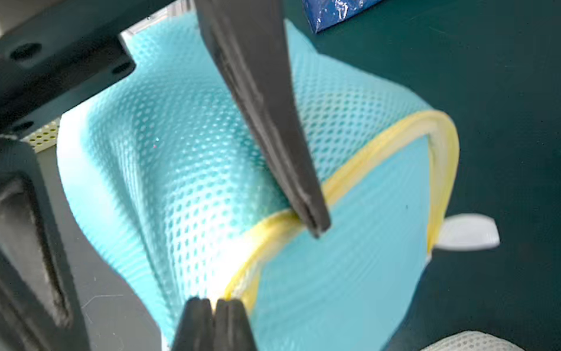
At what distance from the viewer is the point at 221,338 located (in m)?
0.084

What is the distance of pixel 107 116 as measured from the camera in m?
0.131

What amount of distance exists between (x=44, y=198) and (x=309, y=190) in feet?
0.302

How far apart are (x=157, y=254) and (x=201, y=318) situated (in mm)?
37

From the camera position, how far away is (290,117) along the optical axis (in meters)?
0.108

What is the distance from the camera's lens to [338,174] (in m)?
0.125

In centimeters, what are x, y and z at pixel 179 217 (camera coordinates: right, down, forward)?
(-3.0, 1.1, 11.7)

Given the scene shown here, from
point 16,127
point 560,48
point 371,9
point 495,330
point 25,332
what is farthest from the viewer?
point 371,9

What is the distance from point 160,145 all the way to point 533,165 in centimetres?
43.4

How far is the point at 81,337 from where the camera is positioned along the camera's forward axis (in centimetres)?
12.3

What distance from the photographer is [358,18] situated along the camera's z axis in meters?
0.573

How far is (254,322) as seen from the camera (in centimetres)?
12.0

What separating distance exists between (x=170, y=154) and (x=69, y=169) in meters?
0.050

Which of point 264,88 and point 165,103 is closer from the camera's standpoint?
point 264,88

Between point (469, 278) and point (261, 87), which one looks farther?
point (469, 278)

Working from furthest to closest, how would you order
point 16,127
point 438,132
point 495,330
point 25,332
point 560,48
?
point 560,48 → point 495,330 → point 438,132 → point 16,127 → point 25,332

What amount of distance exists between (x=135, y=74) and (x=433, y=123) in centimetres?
10.3

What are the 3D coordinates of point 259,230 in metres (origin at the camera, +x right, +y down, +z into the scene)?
(-0.006, 0.013, 0.113)

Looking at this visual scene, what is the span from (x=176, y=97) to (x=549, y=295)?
406 millimetres

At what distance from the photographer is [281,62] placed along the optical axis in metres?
0.105

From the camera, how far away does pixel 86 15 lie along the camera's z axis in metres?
0.095

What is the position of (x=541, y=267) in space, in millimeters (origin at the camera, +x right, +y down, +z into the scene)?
(225, 70, 425)

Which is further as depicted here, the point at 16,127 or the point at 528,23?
the point at 528,23
